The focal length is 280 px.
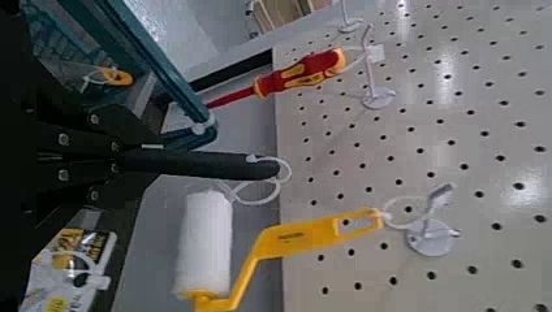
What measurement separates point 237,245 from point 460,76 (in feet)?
1.057

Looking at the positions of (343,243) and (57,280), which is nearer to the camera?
(57,280)

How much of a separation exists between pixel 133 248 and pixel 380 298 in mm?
350

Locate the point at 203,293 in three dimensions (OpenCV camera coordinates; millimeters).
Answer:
(-51, 95, 195)

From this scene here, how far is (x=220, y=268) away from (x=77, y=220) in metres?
0.118

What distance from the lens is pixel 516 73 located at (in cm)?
28.5

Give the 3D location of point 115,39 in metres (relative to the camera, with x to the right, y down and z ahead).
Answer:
(-0.181, -0.133, 0.313)

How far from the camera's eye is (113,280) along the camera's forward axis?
0.377 metres

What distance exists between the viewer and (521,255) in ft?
0.671

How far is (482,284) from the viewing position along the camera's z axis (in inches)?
8.06

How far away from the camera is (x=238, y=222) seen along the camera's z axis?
0.362 meters

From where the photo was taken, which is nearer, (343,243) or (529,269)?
(529,269)

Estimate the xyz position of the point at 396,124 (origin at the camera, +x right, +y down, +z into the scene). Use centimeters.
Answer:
(13.1, -3.7, 31.0)

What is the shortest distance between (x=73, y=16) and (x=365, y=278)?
38.3cm

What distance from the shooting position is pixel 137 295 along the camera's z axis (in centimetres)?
36.4

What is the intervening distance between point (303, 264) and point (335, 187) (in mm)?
84

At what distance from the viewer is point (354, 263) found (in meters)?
0.248

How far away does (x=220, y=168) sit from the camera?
0.420 ft

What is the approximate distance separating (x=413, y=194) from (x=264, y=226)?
0.560ft

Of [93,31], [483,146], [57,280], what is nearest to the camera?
[57,280]

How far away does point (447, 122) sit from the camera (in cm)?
28.6

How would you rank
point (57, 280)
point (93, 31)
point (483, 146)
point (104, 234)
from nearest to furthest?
1. point (57, 280)
2. point (104, 234)
3. point (483, 146)
4. point (93, 31)

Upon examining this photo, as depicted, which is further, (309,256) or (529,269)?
(309,256)
